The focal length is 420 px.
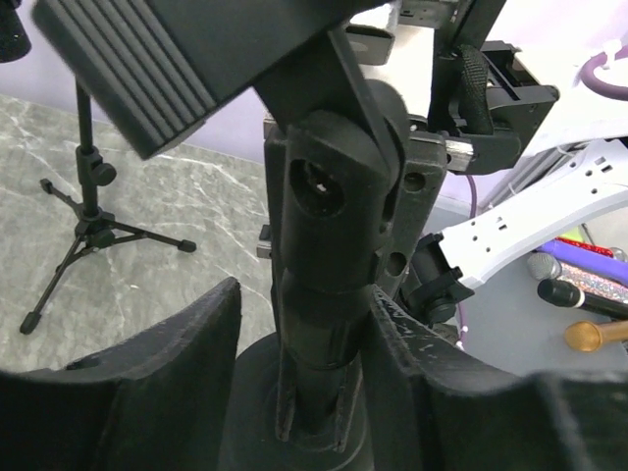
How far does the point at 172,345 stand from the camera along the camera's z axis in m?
0.086

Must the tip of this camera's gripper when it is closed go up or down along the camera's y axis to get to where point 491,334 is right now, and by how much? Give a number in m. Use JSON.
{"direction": "down", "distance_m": 0.129}

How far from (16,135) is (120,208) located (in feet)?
0.563

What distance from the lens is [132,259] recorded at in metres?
0.501

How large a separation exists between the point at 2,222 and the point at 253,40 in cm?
52.4

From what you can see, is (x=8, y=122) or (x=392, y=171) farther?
(x=8, y=122)

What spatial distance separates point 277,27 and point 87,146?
354 millimetres

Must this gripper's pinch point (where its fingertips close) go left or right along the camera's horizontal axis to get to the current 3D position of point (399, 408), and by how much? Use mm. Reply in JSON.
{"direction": "right", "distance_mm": 19}

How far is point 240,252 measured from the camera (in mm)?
564

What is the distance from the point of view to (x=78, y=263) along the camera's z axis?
47.6 centimetres

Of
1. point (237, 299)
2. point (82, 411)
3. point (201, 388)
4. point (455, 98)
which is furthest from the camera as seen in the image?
point (455, 98)

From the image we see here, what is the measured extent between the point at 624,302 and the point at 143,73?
0.908m

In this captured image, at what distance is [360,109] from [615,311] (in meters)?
0.852

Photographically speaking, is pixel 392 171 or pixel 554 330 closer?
pixel 392 171

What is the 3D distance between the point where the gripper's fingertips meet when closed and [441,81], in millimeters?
147

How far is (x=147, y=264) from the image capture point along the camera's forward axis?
50.5 centimetres

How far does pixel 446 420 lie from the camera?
49mm

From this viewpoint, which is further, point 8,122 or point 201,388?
point 8,122

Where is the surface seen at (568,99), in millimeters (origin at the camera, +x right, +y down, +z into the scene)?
(162, -86, 266)

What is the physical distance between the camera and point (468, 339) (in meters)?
0.605

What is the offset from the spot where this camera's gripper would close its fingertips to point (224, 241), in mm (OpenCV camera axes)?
(-114, -10, 415)

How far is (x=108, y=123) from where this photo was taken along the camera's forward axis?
0.620 meters

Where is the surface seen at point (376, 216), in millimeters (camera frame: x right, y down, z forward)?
(13, -4, 90)

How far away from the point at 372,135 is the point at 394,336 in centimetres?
4.3

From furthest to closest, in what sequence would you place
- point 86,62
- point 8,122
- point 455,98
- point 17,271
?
point 8,122 → point 17,271 → point 455,98 → point 86,62

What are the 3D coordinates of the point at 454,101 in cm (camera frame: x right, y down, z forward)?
(7.7, -7.3, 23.2)

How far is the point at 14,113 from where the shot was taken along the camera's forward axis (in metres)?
0.570
